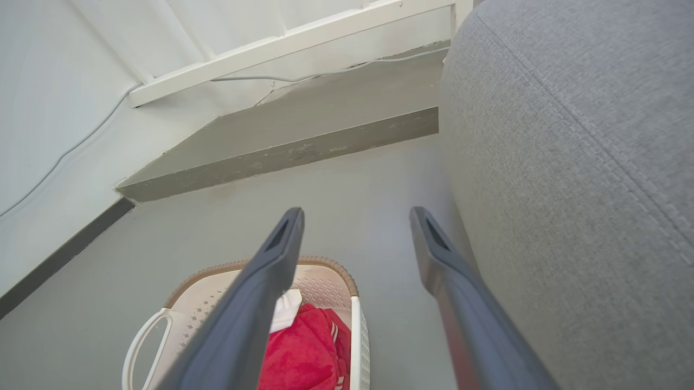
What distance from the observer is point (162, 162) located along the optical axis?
74.5 centimetres

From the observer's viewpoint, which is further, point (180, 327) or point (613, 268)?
point (180, 327)

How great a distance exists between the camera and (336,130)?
598 millimetres

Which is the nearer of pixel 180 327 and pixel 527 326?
pixel 527 326

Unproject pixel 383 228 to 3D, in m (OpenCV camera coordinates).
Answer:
(0.065, 0.063, 0.484)

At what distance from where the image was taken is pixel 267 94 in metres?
0.912

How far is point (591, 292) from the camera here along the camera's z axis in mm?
120

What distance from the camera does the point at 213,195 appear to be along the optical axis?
693 millimetres

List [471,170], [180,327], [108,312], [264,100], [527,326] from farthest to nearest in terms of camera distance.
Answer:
1. [264,100]
2. [108,312]
3. [180,327]
4. [471,170]
5. [527,326]

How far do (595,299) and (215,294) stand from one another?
15.72 inches

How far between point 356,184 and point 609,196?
465mm

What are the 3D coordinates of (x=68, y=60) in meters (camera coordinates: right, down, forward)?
(-0.626, -0.299, 0.555)

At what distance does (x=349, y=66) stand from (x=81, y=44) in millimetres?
649

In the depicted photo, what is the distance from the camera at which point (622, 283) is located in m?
0.107

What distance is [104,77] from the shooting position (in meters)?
0.611

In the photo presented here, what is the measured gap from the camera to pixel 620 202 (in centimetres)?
11.5

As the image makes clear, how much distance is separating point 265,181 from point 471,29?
541 mm

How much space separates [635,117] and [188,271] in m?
0.672

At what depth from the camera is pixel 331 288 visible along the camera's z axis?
339 mm

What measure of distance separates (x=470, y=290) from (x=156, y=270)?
0.705 meters

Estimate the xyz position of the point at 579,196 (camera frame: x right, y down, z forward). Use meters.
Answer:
(0.117, 0.001, 0.131)

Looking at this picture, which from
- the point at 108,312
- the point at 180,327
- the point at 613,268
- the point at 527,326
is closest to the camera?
the point at 613,268

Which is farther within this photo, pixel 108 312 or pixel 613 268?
pixel 108 312
